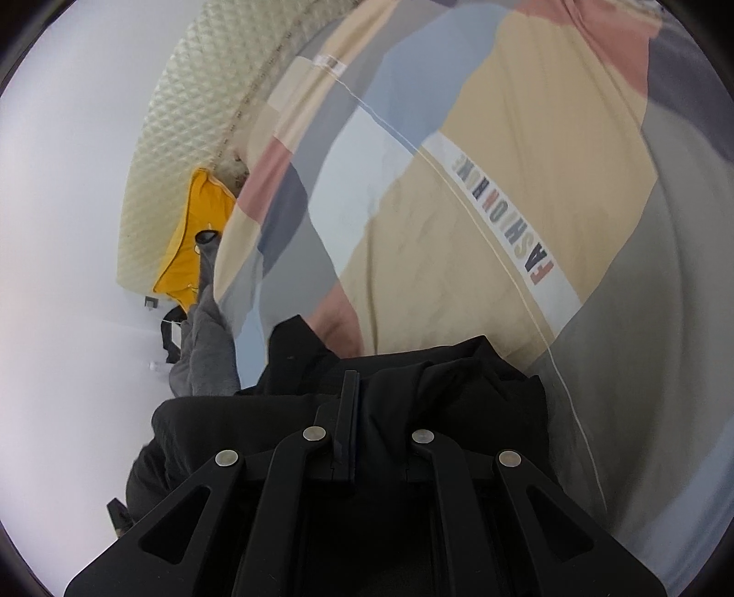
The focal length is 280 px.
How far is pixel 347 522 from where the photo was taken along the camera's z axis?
66mm

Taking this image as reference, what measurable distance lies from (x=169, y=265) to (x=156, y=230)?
0.569 ft

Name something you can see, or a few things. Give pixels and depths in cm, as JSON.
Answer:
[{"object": "quilt", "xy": [504, 206], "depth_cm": 19.3}]

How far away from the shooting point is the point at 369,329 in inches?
11.66

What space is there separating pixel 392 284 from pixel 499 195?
0.443 ft

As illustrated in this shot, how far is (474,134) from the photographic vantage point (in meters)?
0.221

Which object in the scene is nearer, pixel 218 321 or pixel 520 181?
pixel 520 181

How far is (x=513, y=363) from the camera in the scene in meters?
0.168

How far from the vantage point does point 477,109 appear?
216 millimetres

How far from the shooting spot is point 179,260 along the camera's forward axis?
0.962 meters

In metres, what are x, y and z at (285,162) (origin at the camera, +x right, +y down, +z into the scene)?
(-0.164, -0.302, 0.522)

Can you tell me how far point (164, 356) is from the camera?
147.1 cm

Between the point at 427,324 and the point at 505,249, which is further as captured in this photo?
the point at 427,324

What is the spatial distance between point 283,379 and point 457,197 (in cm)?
23.7

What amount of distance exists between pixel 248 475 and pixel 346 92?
514mm

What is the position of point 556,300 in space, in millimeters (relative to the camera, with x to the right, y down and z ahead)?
(124, -4, 151)

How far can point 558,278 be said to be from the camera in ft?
0.498

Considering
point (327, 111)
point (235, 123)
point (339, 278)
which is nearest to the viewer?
point (339, 278)
